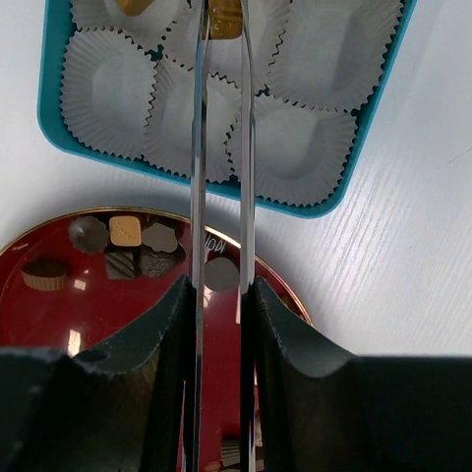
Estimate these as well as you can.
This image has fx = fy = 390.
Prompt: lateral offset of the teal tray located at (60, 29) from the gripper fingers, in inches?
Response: It comes to 3.7 in left.

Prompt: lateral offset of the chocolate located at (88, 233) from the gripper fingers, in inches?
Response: It comes to 3.9 in left.

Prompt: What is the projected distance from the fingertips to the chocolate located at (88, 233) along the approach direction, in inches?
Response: Still 3.9 in.

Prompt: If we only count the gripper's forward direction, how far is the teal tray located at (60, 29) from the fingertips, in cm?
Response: Approx. 14.6 cm.

